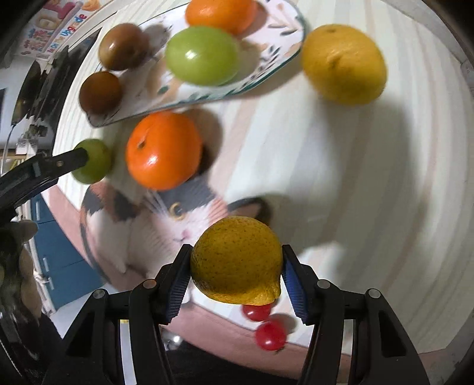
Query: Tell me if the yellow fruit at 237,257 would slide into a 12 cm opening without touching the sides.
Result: yes
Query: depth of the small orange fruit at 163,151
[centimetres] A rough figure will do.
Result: The small orange fruit at 163,151 sits about 11 cm away.
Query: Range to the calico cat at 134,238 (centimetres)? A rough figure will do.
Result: It's roughly 18 cm from the lens.
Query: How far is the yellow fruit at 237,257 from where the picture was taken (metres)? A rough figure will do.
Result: Its depth is about 0.09 m.
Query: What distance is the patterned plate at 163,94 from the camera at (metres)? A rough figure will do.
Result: About 0.15 m.
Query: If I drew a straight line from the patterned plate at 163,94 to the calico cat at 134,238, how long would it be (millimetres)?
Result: Around 159 mm.
